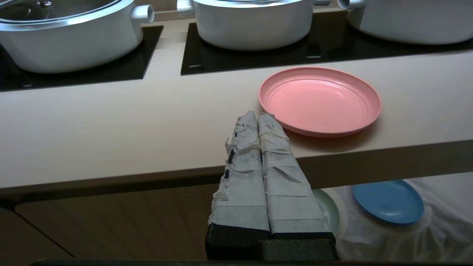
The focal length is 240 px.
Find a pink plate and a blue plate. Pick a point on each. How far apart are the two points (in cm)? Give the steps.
Pink plate: pixel (322, 102), depth: about 41.6 cm
Blue plate: pixel (390, 200), depth: about 72.5 cm
Difference across the image: about 40.5 cm
Depth difference = 72.5 - 41.6 = 30.9 cm
Total distance = sqrt(difference across the image^2 + depth difference^2) = sqrt(40.5^2 + 30.9^2) = 50.9 cm
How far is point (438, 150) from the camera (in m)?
0.356
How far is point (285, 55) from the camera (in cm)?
57.3
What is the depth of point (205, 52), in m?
0.612
